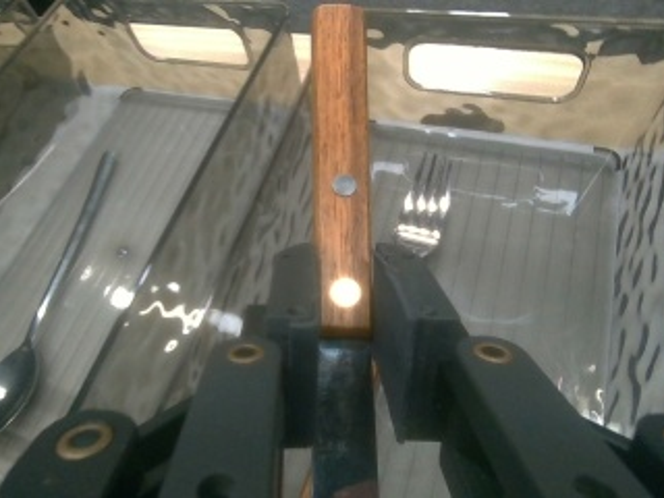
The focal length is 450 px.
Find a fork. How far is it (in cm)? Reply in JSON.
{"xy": [428, 198], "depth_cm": 25.1}
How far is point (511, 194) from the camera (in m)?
0.244
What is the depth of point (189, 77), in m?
0.310
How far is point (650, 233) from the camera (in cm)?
18.1
